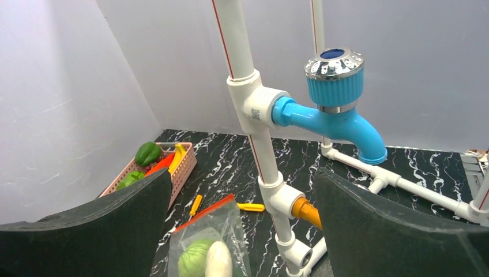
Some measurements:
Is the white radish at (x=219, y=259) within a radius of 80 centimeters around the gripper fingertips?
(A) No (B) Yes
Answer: (B)
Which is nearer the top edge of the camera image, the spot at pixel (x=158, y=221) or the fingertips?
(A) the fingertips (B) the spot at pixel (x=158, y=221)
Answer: (A)
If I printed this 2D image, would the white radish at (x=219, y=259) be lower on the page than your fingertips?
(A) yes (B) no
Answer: (A)
